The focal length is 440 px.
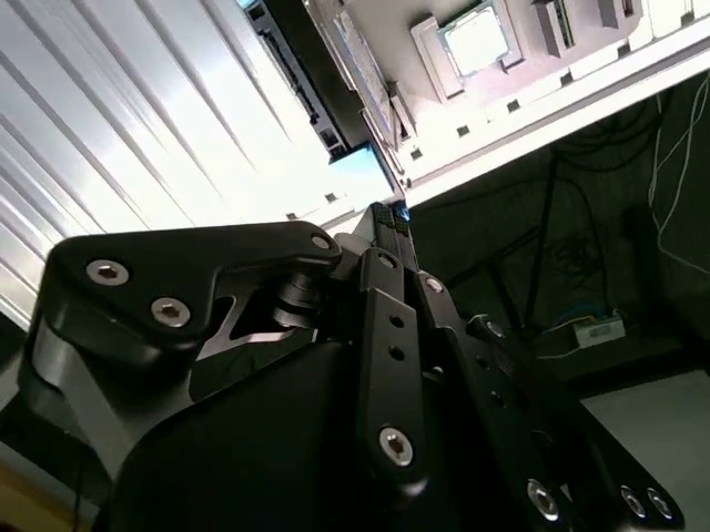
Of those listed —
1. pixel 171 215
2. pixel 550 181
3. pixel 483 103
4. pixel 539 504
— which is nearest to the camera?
pixel 539 504

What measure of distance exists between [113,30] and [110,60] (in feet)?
0.07

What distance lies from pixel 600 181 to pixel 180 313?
1.38 metres

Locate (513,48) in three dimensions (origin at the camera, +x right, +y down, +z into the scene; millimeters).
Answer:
(106, -144, 290)

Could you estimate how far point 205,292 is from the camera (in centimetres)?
8.0

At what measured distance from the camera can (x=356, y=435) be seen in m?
0.06

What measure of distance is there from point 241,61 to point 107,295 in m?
0.30

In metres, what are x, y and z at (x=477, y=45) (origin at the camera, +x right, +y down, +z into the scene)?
(0.082, -0.144, 0.287)

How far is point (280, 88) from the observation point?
327mm

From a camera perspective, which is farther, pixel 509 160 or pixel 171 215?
pixel 171 215

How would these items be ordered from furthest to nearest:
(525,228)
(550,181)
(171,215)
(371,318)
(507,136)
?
(525,228) → (550,181) → (171,215) → (507,136) → (371,318)

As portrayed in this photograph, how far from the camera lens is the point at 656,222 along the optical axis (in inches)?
50.55

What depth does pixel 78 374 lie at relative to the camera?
0.232 feet

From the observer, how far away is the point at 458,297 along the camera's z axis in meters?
1.42

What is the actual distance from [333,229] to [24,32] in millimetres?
269

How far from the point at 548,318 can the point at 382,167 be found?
4.722 ft

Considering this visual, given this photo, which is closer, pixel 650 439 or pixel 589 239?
pixel 589 239

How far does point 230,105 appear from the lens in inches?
13.21

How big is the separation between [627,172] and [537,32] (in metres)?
1.12

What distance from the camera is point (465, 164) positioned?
0.35 metres

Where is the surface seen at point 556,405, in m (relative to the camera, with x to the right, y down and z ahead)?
(0.047, 0.033, 0.101)

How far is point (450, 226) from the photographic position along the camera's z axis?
51.46 inches

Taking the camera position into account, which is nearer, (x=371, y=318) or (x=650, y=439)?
(x=371, y=318)
